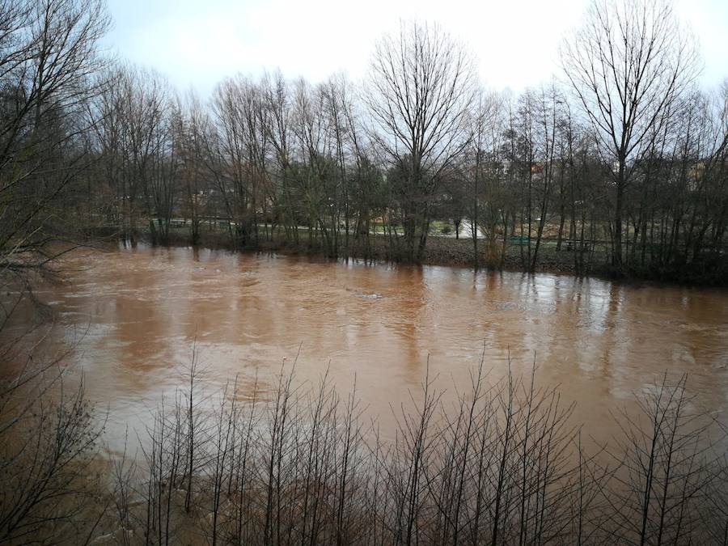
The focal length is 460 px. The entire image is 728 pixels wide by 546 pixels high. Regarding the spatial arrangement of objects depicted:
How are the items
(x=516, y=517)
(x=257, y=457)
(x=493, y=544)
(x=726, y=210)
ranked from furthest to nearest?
(x=726, y=210) > (x=257, y=457) > (x=516, y=517) > (x=493, y=544)

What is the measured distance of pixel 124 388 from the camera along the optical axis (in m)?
9.83

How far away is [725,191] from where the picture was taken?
20156mm

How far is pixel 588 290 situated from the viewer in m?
20.9

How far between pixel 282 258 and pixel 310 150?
767 centimetres

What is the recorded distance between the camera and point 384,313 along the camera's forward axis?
17.0m

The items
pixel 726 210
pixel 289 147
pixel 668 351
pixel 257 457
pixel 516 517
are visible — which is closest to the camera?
pixel 516 517

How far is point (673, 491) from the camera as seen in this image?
6.14 metres

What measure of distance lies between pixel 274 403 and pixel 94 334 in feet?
24.9

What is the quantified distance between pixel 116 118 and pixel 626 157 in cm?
3528

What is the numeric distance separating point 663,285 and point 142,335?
21.9 metres

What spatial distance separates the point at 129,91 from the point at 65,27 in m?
29.3

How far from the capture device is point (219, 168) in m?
35.8

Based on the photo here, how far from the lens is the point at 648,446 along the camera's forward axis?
734cm

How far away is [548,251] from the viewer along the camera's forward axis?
27.2 meters

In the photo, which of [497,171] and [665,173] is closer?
[665,173]

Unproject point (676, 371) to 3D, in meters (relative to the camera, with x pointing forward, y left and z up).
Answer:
(11.16, -7.51, -2.37)

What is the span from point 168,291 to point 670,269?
22.8 meters

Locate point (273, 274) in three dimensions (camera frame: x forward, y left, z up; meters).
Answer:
(25.11, 4.87, -0.09)

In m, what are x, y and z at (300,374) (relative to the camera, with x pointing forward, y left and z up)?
(10.81, 1.48, -2.37)

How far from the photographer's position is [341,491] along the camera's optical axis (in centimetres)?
430

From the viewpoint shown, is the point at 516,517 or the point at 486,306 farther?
the point at 486,306

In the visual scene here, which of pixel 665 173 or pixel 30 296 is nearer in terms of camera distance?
pixel 30 296
